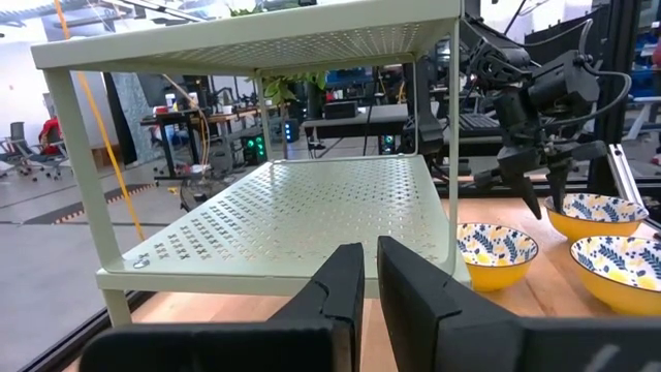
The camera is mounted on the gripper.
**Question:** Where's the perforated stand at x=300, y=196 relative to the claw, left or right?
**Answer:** Left, judging by the image.

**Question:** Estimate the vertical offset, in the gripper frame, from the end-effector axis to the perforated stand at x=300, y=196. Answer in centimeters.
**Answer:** It's 6.4 centimeters down in the gripper's frame.

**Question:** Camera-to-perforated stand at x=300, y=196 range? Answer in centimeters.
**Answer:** It's about 33.0 centimeters away.

